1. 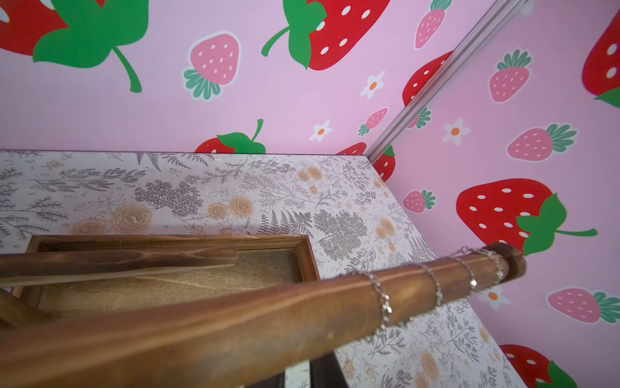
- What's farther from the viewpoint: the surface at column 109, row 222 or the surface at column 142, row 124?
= surface at column 142, row 124
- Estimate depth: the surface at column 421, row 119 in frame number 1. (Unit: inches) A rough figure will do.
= 24
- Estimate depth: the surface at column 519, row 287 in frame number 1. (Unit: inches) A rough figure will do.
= 19
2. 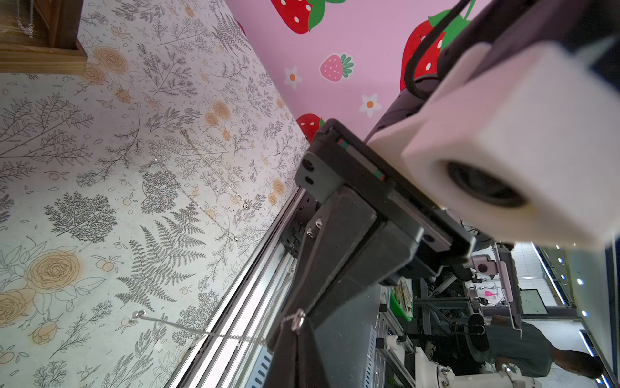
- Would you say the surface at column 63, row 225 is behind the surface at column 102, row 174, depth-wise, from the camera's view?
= no
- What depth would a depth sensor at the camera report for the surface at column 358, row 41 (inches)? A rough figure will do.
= 22
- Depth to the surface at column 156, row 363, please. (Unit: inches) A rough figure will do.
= 11
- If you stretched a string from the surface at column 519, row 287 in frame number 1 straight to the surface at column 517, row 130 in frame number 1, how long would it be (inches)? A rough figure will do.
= 13
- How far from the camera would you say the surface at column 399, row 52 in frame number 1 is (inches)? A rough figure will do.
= 17
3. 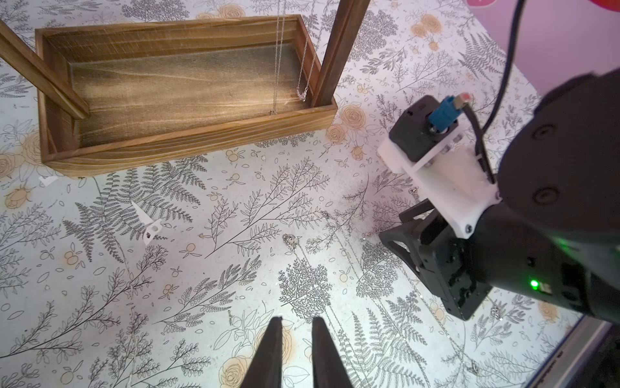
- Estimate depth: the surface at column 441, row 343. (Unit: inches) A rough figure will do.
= 10
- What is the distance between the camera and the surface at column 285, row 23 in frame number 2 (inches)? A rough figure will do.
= 23
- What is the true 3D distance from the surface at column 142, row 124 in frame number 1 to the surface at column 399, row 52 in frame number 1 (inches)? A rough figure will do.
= 19
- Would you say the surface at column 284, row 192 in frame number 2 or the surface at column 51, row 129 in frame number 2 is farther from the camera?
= surface at column 284, row 192 in frame number 2
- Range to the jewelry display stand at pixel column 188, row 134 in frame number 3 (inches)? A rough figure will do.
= 9
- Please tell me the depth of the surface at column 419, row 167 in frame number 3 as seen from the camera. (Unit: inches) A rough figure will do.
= 6
